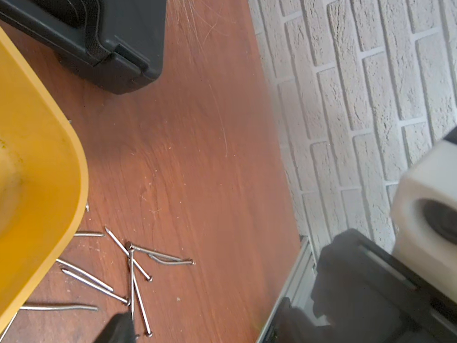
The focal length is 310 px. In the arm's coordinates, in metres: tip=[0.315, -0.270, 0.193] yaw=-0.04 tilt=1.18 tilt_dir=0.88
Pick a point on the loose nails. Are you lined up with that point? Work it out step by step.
Loose nails: at (98, 280)
Going straight down, the gripper lands at: (26, 300)
Error right in the image ≈ 0.091 m
Error up in the image ≈ 0.006 m
Image right, in the arm's axes = (cos(yaw), sin(yaw)) = (cos(-0.04), sin(-0.04)) = (0.999, -0.040)
Image up, in the arm's axes = (-sin(yaw), cos(yaw)) = (0.040, 0.999)
Move = error right × image right + error up × image up = 0.091 × (0.999, -0.040) + 0.006 × (0.040, 0.999) = (0.091, 0.002) m
New position = tip + move = (0.315, -0.270) + (0.091, 0.002) = (0.406, -0.268) m
Length of the move = √(0.091² + 0.002²) = 0.091 m
Lined up (within 0.02 m)? 0.091 ≥ 0.02, so no
